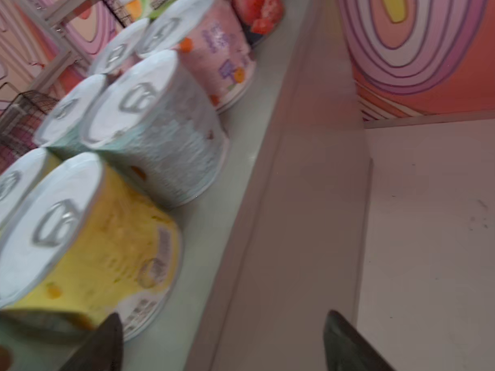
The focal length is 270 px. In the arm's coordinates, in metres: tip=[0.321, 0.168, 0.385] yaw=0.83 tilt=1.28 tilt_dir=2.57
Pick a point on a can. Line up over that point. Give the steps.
Can: pixel (84, 255)
Spot straight below the gripper: below the picture
Gap right in the picture ≈ -0.046 m
Gap up in the picture ≈ 0.025 m
Picture right, in the arm's axes = (cos(yaw), sin(yaw)) = (cos(0.83), sin(0.83)) = (0.675, 0.738)
Picture up, in the arm's axes = (-sin(yaw), cos(yaw)) = (-0.738, 0.675)
Move = gap right · picture right + gap up · picture up = -0.046 · (0.675, 0.738) + 0.025 · (-0.738, 0.675) = (-0.050, -0.017) m
New position = tip + move = (0.321, 0.168) + (-0.050, -0.017) = (0.271, 0.151) m
Distance to move = √((-0.050)² + (-0.017)²) = 0.053 m
Lined up before the move (within 0.02 m)? 0.053 ≥ 0.02, so no
